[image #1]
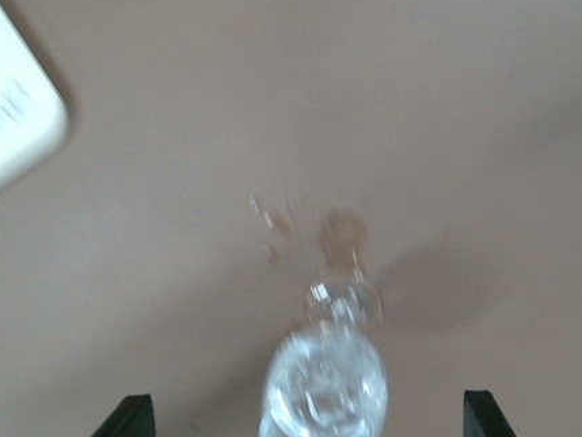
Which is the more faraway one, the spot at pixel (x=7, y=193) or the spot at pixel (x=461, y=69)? spot at pixel (x=7, y=193)
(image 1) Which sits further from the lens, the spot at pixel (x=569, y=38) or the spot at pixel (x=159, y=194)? spot at pixel (x=159, y=194)
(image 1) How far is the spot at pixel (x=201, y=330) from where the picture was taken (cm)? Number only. 50.6
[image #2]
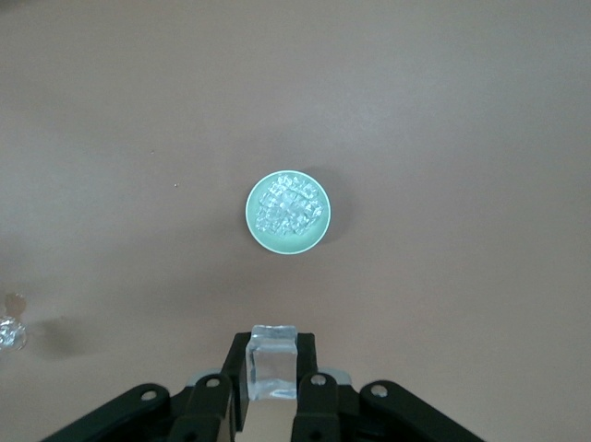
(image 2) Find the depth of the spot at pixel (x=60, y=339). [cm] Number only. 67.8
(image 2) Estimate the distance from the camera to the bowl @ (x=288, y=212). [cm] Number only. 58.5
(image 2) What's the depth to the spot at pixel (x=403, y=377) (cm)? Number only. 66.2
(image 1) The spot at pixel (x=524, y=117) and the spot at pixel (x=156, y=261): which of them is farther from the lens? spot at pixel (x=156, y=261)
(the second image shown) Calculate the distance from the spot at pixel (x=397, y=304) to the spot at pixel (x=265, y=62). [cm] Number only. 47.0
